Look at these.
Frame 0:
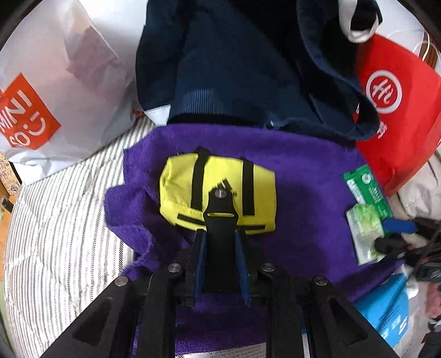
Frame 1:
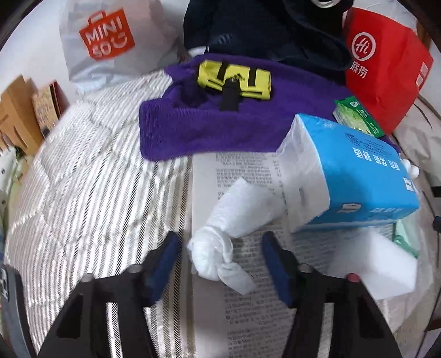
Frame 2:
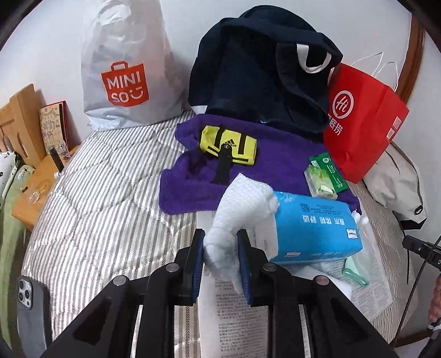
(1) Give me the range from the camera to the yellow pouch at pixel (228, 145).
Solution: 0.322 m
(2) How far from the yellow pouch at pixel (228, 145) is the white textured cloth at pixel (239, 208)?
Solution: 0.220 m
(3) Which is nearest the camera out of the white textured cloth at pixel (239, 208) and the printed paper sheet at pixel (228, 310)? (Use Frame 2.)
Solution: the white textured cloth
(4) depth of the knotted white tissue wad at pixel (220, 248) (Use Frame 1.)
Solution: 0.103 m
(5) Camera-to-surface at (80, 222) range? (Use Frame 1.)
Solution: 0.118 m
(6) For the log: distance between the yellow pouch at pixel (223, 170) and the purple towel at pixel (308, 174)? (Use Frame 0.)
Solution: 0.128 m
